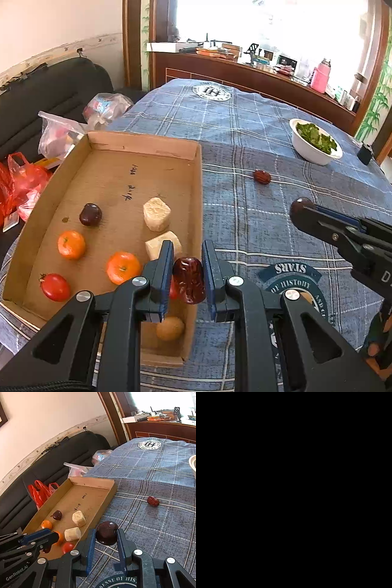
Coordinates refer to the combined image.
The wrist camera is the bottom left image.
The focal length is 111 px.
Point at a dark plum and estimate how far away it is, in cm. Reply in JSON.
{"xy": [106, 535], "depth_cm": 11.7}
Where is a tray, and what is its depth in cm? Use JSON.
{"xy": [91, 496], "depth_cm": 34.1}
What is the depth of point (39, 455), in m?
1.062
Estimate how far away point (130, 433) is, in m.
1.019
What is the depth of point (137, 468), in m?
0.375
